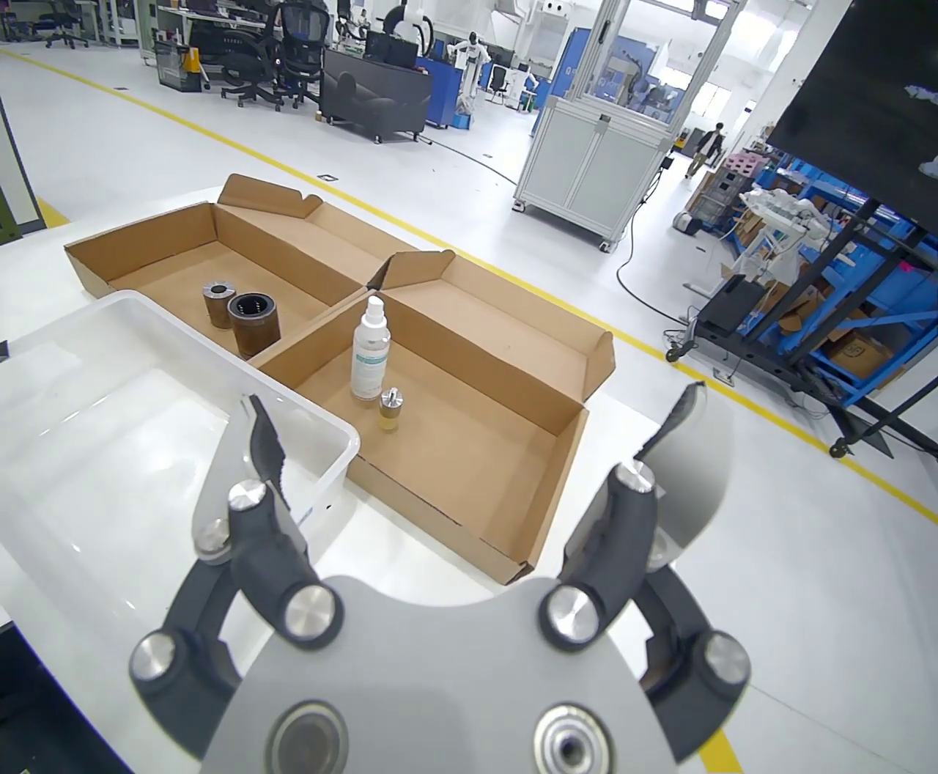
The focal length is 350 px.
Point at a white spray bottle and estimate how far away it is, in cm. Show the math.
Position in the image: (368, 351)
Edges: (352, 345), (389, 351)
Apparent span = √((389 − 352)² + (351 − 345)²) = 37 px
True span ≈ 4.0 cm
Depth = focal length × true span ÷ apparent span = 350 × 4.0 ÷ 37 = 37.8 cm
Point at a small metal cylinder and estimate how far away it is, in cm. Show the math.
Position in the image: (215, 301)
Edges: (213, 326), (220, 282)
Apparent span = √((220 − 213)² + (326 − 282)²) = 45 px
True span ≈ 5.7 cm
Depth = focal length × true span ÷ apparent span = 350 × 5.7 ÷ 45 = 44.3 cm
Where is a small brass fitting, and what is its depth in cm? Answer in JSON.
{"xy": [388, 413], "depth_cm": 39.5}
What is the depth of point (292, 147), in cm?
257.7
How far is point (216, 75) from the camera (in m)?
3.189
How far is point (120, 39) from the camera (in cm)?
358.4
